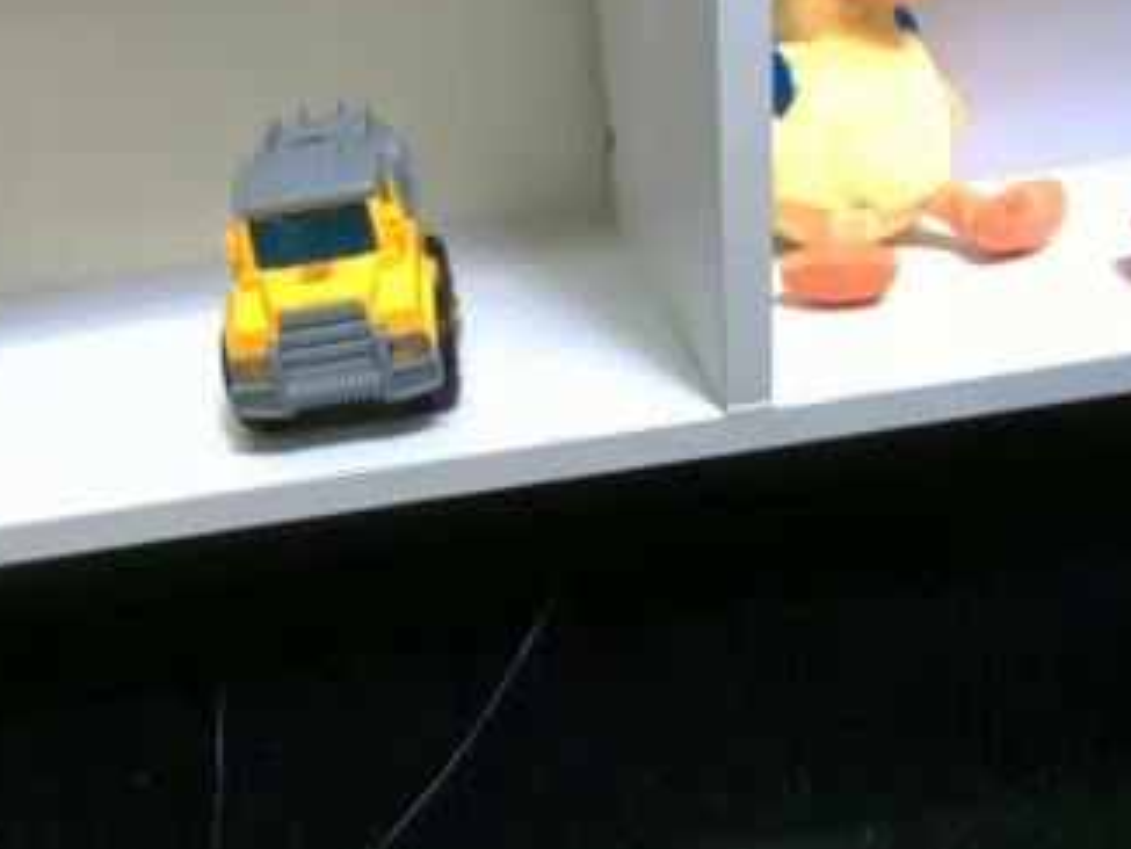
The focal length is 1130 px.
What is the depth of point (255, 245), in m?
0.293
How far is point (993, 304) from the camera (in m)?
0.331
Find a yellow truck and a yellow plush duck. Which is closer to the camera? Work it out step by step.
Yellow truck: pixel (339, 339), depth ≈ 29.0 cm
Yellow plush duck: pixel (864, 95), depth ≈ 33.9 cm
Comparison: 29.0 < 33.9
Answer: yellow truck
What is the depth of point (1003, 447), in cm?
45.1
